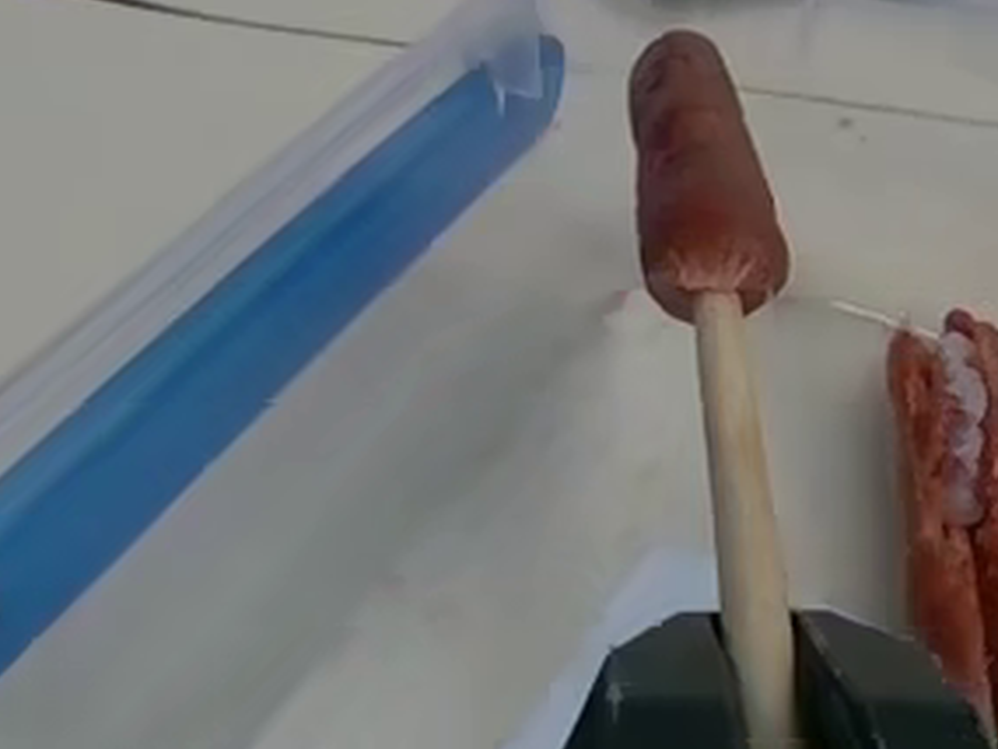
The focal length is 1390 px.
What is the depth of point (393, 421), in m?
0.221
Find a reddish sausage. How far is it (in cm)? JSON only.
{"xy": [705, 173], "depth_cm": 16.0}
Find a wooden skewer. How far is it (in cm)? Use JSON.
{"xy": [747, 481], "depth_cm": 11.1}
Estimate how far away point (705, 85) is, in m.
0.179
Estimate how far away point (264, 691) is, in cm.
18.8
